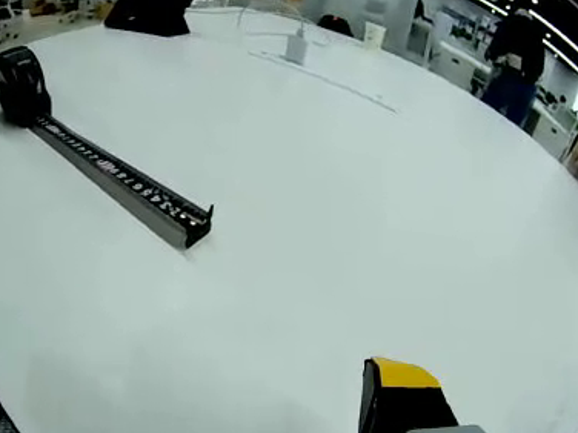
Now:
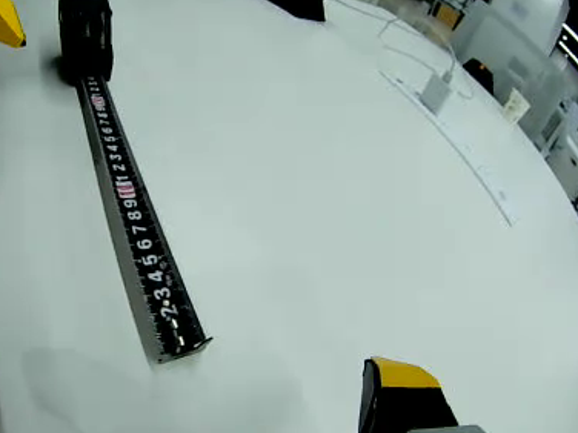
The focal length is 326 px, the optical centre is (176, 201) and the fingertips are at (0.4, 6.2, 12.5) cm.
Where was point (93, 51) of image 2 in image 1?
[34, 97]
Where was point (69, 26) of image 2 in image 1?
[13, 79]
